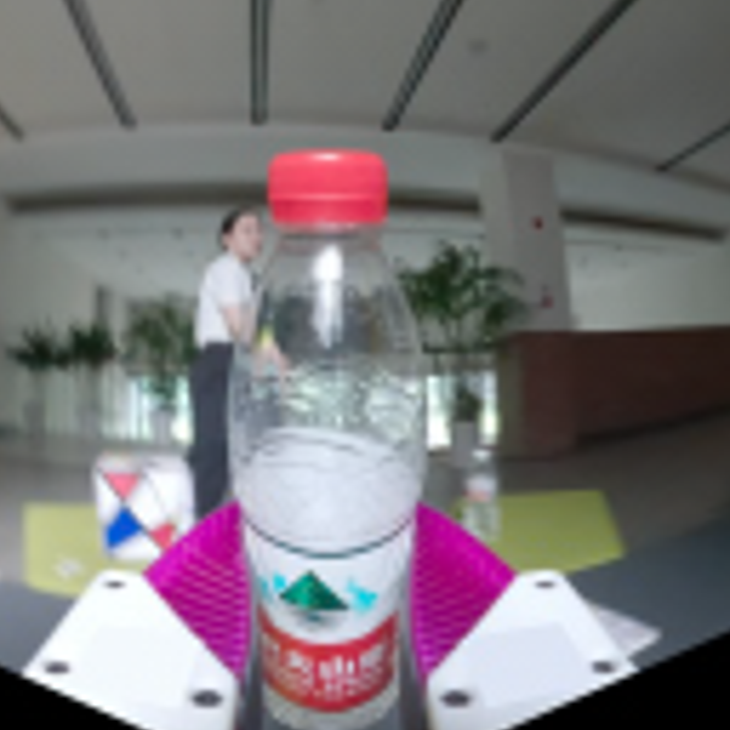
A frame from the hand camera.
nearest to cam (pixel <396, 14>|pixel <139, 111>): Pixel <396, 14>
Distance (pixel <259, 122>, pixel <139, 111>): 1.10 m
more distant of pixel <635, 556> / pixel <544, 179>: Pixel <544, 179>
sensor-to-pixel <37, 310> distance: 6.41 m
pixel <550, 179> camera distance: 4.60 m
